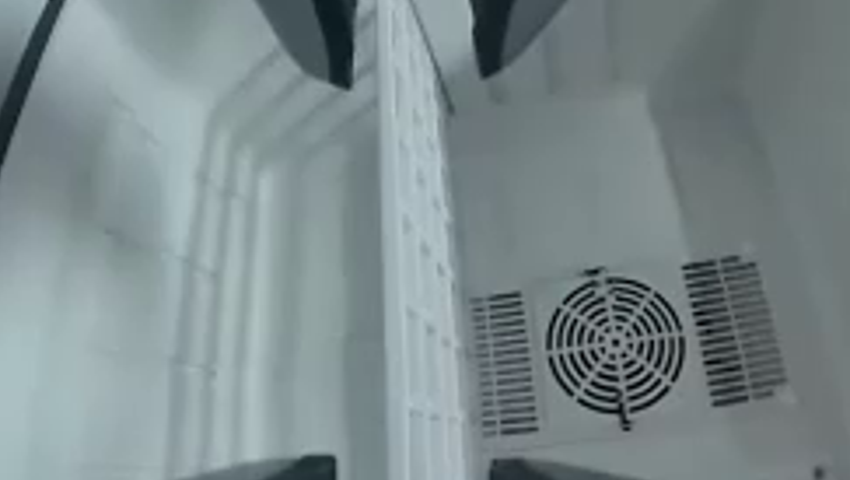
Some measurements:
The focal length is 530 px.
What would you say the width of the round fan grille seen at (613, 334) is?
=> 8.5 centimeters.
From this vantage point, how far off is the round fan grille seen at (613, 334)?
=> 31.1 centimeters.
